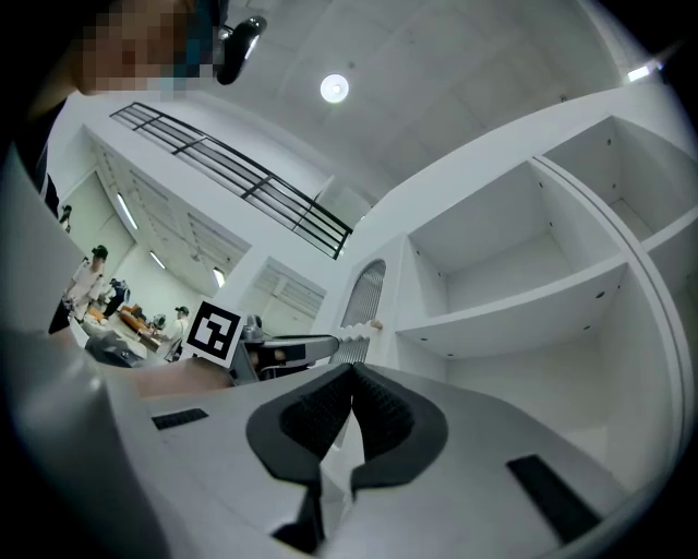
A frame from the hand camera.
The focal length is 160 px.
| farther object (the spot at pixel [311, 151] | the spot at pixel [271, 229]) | the spot at pixel [311, 151] |
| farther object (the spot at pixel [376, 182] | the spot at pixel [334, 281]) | the spot at pixel [376, 182] |
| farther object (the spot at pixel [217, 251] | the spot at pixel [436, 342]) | the spot at pixel [217, 251] |
